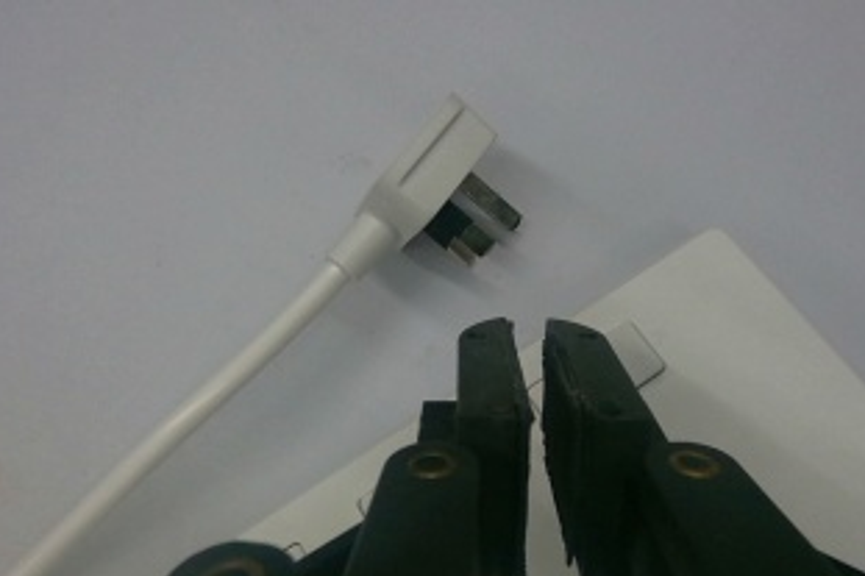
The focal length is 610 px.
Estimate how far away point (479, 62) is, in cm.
20.0
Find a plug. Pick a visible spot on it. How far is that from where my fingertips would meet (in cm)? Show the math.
Where the fingertips would meet: at (522, 368), depth ≈ 11.2 cm
Plug: at (429, 198), depth ≈ 14.7 cm
Ahead = object depth - fingertip depth = 14.7 - 11.2 = 3.5 cm
Right of the fingertips ≈ -2.0 cm
Down from the fingertips ≈ -3.9 cm
Straight-line distance = √(ahead² + right² + down²) = √(3.5² + (-2.0)² + (-3.9)²) = 5.6 cm
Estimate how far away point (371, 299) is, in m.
0.174
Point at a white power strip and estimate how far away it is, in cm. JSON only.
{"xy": [760, 396], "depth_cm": 13.1}
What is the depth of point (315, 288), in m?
0.150
